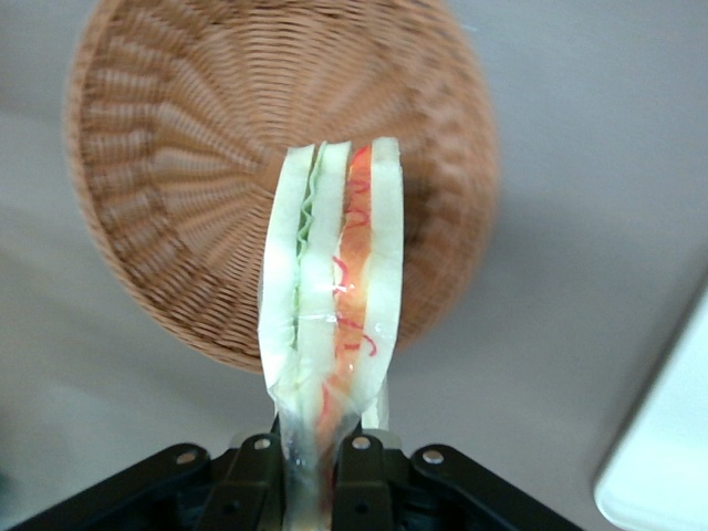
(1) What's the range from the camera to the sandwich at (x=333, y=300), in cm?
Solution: 13.2cm
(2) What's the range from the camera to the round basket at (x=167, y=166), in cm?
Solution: 33.5cm
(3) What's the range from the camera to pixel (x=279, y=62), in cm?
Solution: 29.3cm
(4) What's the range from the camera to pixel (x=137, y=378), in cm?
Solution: 43.1cm
